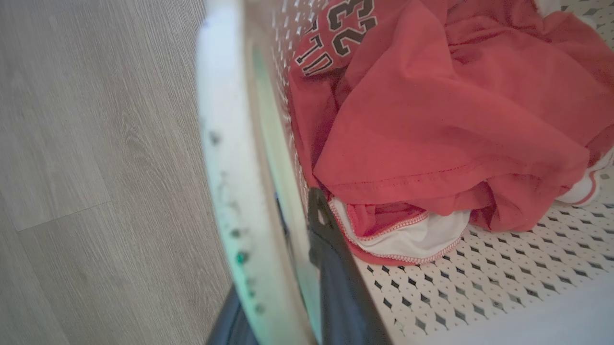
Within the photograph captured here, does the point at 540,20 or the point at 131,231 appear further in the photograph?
the point at 131,231

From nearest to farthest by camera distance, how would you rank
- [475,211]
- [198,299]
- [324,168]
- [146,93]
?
1. [324,168]
2. [475,211]
3. [146,93]
4. [198,299]

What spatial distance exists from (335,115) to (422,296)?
13.2cm

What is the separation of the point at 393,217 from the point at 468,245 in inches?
2.68

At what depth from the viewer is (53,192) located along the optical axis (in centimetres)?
37.4

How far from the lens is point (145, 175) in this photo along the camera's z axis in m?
0.383

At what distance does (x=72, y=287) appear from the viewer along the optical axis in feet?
1.280

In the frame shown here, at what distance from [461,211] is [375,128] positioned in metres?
0.103

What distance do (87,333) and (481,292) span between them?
614 mm

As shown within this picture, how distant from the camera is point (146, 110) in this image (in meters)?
0.375

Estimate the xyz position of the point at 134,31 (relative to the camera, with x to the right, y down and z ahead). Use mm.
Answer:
(-274, -214, 365)

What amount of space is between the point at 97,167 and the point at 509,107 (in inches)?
20.45

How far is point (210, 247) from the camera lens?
1.308ft

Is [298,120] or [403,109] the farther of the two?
[298,120]

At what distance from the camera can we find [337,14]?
0.450ft

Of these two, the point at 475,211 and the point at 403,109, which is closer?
the point at 403,109

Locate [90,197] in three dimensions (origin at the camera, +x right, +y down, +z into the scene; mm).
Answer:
(-359, 56, 379)

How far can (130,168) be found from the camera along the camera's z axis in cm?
38.0

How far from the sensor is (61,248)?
1.257ft

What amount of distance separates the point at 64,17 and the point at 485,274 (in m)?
0.646

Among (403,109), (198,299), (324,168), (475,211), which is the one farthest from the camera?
(198,299)

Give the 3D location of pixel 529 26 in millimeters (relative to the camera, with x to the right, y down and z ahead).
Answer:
(158, -98, 155)

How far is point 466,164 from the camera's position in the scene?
14.5 centimetres
